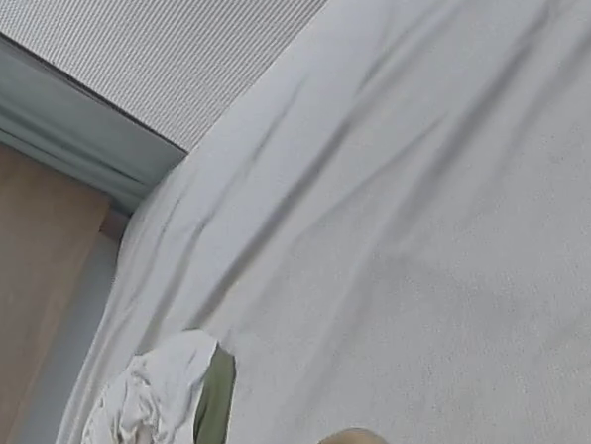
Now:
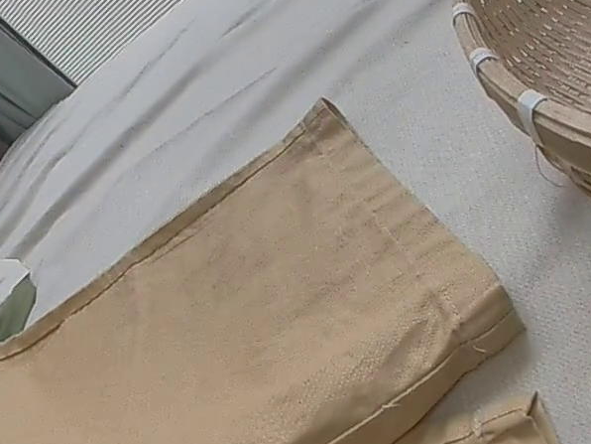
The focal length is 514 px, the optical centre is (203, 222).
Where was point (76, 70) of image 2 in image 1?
[182, 134]
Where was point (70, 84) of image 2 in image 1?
[180, 150]
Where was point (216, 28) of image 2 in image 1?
[345, 80]
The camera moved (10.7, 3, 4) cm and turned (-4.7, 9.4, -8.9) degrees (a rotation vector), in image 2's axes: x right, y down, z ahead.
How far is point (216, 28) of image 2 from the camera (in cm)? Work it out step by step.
Match in image 1: (345, 80)
Lens distortion: too large to triangulate
Estimated depth ≈ 71.4 cm
